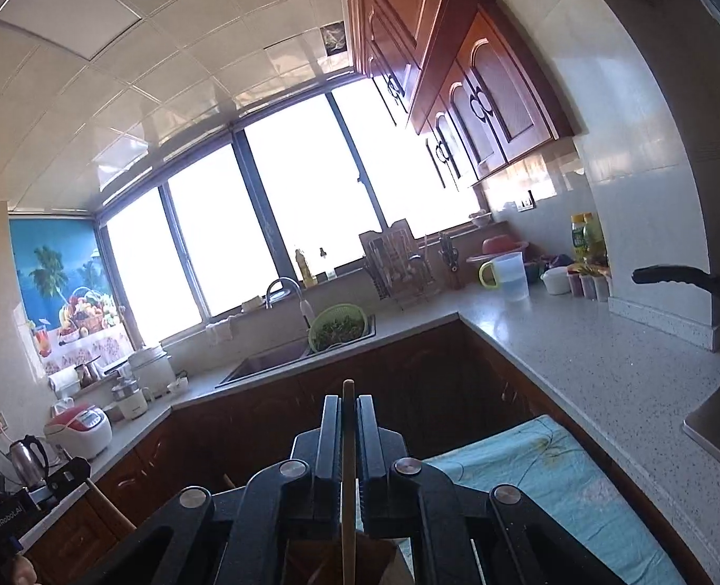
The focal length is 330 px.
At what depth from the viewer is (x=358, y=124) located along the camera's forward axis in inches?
73.20

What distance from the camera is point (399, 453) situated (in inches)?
3.29

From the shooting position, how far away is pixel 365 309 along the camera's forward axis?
1738mm

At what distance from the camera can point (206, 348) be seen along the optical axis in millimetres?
1859

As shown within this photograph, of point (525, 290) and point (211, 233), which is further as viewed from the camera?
point (211, 233)

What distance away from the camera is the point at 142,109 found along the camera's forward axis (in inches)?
47.30

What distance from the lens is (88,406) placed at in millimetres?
980

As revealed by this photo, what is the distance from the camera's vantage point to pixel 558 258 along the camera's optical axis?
107.2cm

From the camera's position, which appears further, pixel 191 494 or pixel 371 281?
pixel 371 281

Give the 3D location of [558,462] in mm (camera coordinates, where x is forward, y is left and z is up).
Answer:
(382, -314, -253)

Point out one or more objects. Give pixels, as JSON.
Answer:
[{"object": "pan handle", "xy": [680, 277]}]

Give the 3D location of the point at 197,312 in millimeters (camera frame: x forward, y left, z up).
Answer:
(2023, 1106, -124)

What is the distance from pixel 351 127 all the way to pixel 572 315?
5.498 ft

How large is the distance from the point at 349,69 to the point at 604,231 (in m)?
1.807

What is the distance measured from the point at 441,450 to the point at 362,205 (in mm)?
1420

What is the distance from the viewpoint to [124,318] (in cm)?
197.8

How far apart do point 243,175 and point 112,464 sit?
5.835ft

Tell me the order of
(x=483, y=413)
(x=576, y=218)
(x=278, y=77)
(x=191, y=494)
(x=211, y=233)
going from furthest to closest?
(x=211, y=233), (x=278, y=77), (x=483, y=413), (x=576, y=218), (x=191, y=494)
